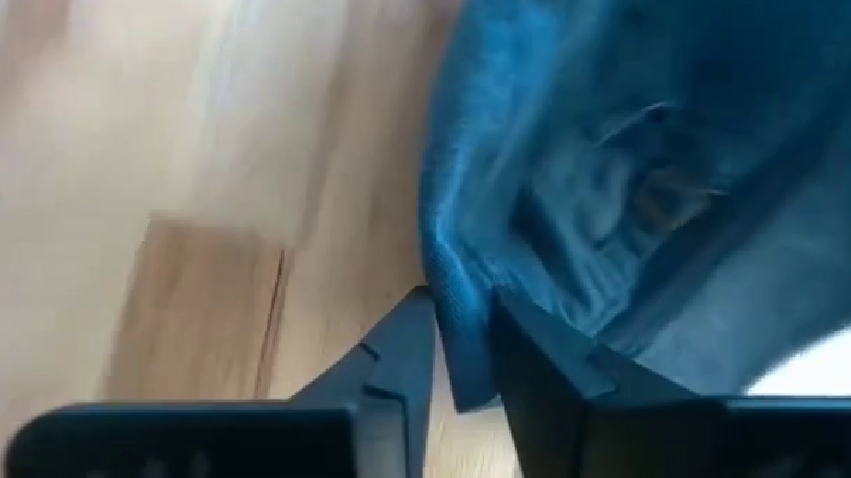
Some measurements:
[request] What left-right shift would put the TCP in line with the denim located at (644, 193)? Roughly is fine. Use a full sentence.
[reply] Laterally, the denim located at (644, 193) lies away from the gripper tips by 6 centimetres to the right.
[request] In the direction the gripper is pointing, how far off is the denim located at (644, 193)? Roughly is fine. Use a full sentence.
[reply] Depth-wise, along the approach, the denim located at (644, 193) lies in front of the fingers by 4 centimetres.
